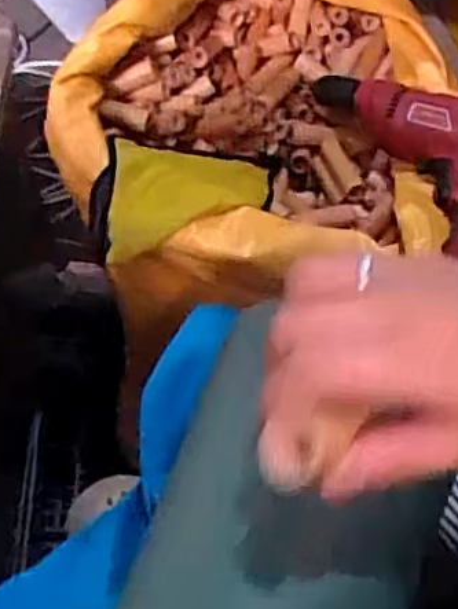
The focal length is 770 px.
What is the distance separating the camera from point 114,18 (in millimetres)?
717

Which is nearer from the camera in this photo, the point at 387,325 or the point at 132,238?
the point at 387,325

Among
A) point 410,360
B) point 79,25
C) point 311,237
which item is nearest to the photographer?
point 410,360

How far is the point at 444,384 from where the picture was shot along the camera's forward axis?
25.7 cm

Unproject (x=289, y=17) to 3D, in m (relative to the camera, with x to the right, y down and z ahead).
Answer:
(0.071, -0.339, 0.875)

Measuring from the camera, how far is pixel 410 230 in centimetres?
69.0

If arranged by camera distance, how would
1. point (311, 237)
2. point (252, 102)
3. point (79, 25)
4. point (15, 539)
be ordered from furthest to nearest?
point (79, 25), point (15, 539), point (252, 102), point (311, 237)

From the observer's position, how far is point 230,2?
0.87 metres

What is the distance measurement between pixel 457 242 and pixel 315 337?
1.495ft

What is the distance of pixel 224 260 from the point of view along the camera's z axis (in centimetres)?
65.3

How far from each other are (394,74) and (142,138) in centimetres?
28.4

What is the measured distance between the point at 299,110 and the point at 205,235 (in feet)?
0.86

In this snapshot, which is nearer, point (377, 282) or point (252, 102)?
point (377, 282)

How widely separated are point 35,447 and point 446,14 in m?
0.91

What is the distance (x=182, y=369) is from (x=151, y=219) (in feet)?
0.62

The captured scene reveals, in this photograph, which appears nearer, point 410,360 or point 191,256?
point 410,360

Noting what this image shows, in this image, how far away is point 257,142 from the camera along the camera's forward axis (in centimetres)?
78.7

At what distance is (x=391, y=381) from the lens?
258 millimetres

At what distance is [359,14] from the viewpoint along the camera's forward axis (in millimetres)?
877

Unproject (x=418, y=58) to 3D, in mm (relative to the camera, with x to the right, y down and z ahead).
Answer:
(203, -263, 788)

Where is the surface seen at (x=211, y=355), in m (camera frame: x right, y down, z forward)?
(-0.011, 0.033, 0.519)

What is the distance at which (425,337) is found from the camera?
10.14 inches
